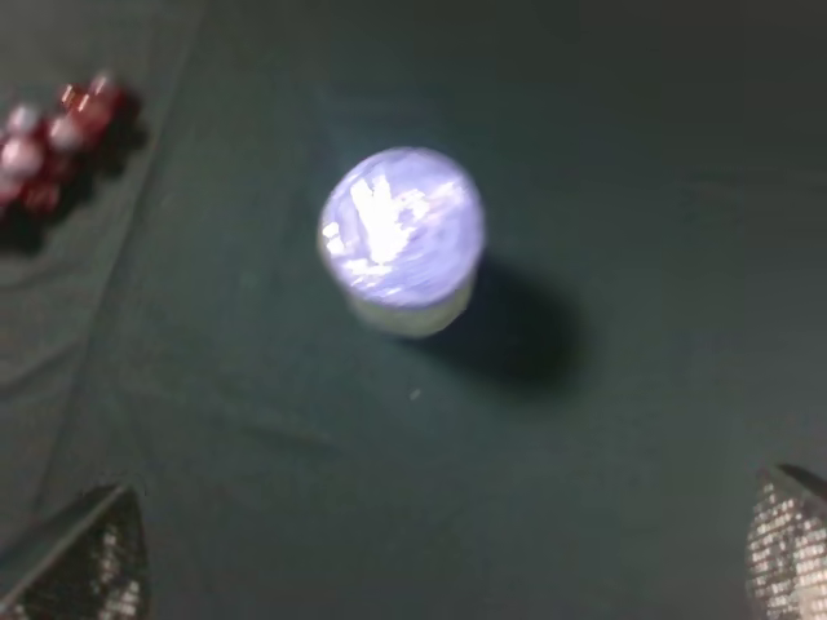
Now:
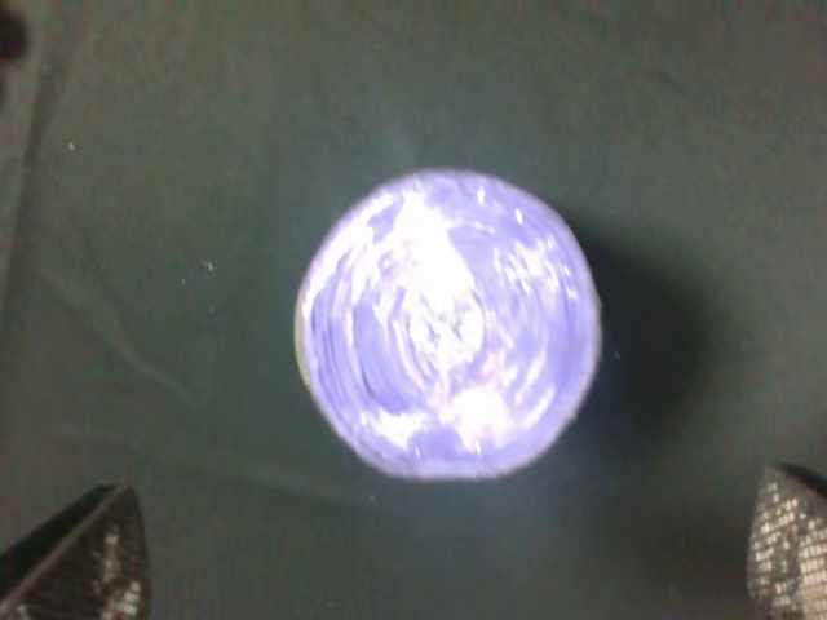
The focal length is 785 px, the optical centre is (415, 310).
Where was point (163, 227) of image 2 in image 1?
[223, 252]
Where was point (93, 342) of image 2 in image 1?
[164, 326]
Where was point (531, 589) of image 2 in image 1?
[459, 517]
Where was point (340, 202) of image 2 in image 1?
hidden
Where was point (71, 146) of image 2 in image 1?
[171, 199]
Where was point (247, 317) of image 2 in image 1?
[272, 312]
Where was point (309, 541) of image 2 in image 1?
[300, 477]
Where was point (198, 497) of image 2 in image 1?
[222, 441]
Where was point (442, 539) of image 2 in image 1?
[396, 476]
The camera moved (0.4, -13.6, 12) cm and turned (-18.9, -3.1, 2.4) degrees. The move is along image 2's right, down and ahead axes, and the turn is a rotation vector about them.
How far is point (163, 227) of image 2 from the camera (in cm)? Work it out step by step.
Match in image 1: (223, 252)
Lens distortion: small
With the camera's turn undone = (223, 252) rotated by (18.9, 3.1, -2.4) degrees = (246, -15)
Disparity in y = -15 - 227 = -242 px
Pixels from centre = -15 - 310 = -325 px
Depth = (focal length · move down - pixels from centre · move ahead) / disparity = (785 · (-13.6) - (-325) · 12) / (-242) = (-10676 - (-3900)) / (-242) = -6776 / (-242) = 28.0 cm
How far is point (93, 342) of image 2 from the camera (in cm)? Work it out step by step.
Match in image 1: (164, 326)
Lens distortion: small
With the camera's turn undone = (164, 326) rotated by (18.9, 3.1, -2.4) degrees = (195, 71)
Disparity in y = 71 - 342 = -271 px
Pixels from centre = 71 - 310 = -239 px
Depth = (focal length · move down - pixels from centre · move ahead) / disparity = (785 · (-13.6) - (-239) · 12) / (-271) = (-10676 - (-2868)) / (-271) = -7808 / (-271) = 28.8 cm
